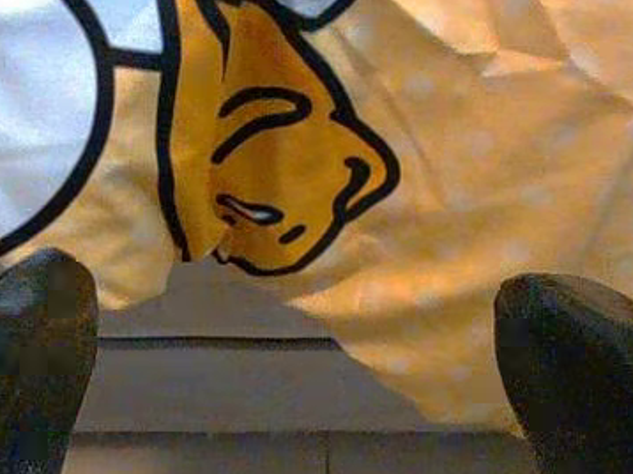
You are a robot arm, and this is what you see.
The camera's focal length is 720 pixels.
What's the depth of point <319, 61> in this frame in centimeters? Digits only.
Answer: 26.8
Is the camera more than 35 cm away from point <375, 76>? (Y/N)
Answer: N
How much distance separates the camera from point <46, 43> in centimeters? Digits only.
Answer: 22.3
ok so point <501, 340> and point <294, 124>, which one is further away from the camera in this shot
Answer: point <294, 124>
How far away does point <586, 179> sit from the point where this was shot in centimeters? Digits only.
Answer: 27.2
